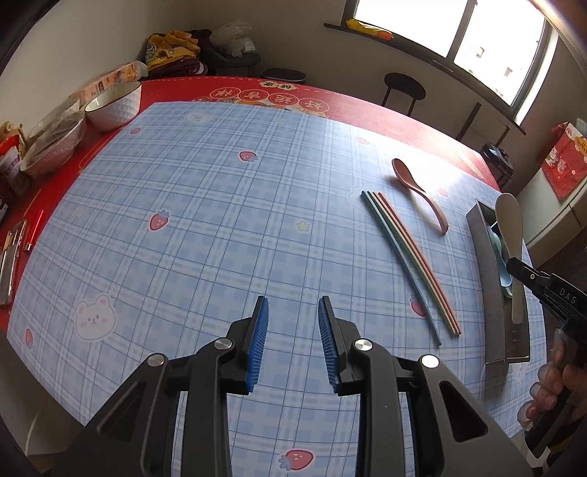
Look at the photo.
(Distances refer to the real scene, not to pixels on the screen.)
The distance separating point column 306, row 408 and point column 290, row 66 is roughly 55.7 inches.
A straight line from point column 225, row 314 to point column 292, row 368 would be 3.1 inches long.
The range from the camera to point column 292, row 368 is 7.0 inches.
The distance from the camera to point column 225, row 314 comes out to 7.7 inches.
